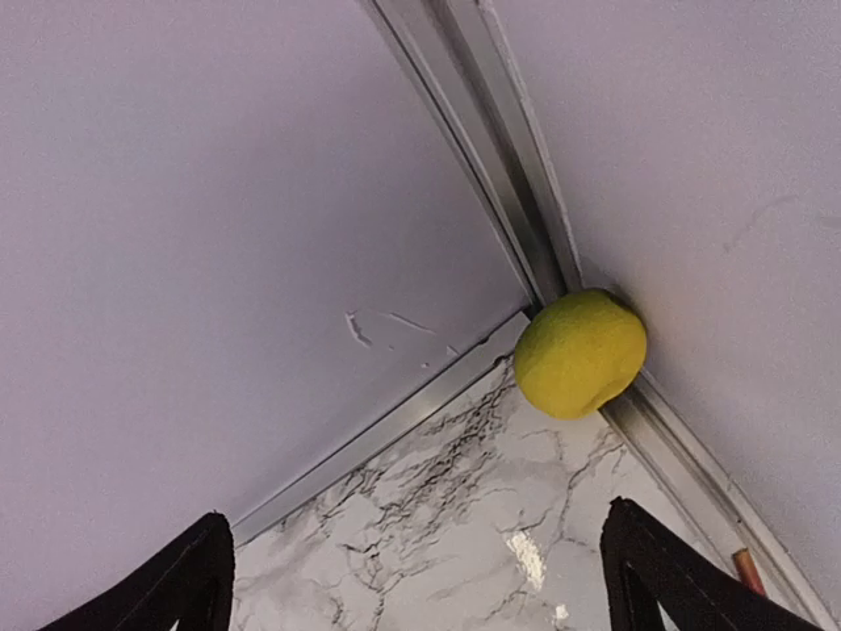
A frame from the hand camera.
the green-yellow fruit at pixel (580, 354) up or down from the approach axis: down
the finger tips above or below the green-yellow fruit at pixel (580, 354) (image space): below
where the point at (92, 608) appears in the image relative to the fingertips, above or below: below
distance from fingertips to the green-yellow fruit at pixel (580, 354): 14.7cm
